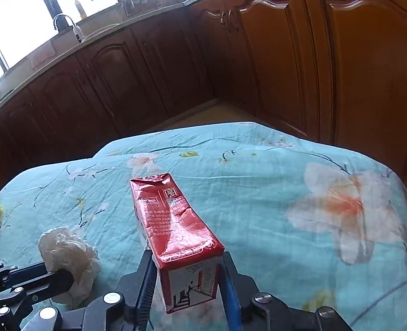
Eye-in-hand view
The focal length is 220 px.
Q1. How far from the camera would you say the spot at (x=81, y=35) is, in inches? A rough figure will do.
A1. 49 in

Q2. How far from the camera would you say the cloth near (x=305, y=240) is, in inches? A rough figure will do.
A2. 5 in

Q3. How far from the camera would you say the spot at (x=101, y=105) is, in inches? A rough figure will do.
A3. 49 in

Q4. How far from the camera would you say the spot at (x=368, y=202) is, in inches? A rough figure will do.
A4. 6 in

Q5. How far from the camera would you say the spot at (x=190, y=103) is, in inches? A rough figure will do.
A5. 58 in

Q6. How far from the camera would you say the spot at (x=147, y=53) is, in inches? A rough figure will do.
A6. 47 in

